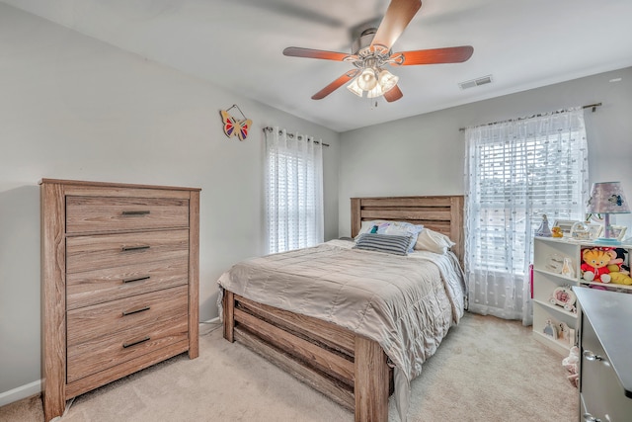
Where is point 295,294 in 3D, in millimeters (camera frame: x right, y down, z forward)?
(-137, 562, 1740)

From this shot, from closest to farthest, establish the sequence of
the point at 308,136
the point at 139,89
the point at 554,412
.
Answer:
the point at 554,412 → the point at 139,89 → the point at 308,136

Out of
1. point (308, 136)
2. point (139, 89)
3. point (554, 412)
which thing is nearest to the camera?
point (554, 412)

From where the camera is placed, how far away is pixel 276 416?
1451mm

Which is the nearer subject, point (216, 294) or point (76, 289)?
point (76, 289)

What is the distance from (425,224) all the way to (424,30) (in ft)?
7.14

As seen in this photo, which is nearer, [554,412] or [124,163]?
[554,412]

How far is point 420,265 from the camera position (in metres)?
2.17

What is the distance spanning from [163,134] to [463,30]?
8.24 ft

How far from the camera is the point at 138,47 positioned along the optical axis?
2.04m

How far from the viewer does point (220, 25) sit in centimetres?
177

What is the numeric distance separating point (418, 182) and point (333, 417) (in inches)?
110

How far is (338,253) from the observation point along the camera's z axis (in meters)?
2.71

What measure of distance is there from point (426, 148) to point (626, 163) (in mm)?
1732

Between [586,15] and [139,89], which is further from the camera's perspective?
[139,89]

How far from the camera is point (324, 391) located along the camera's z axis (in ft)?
5.23

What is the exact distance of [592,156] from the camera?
2.36 m

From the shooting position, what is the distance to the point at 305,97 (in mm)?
2934

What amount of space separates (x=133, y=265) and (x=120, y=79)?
4.86ft

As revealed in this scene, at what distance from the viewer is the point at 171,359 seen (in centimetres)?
198

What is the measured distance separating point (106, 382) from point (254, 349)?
0.95 m

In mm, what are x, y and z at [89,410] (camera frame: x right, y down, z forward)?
(-1312, 1154, 1486)

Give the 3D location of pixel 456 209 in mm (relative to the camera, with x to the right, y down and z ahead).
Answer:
(1661, -23, 3031)
